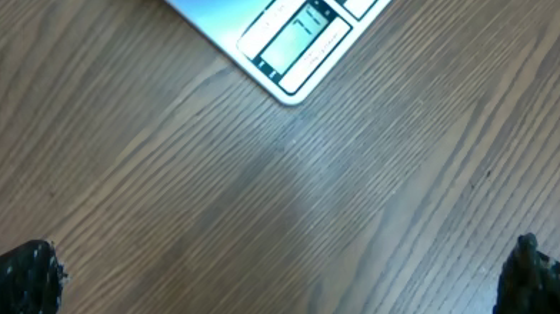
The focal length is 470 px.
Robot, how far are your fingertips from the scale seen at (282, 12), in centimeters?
Approximately 25.2 centimetres.
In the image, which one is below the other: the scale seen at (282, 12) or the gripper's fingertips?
The gripper's fingertips.
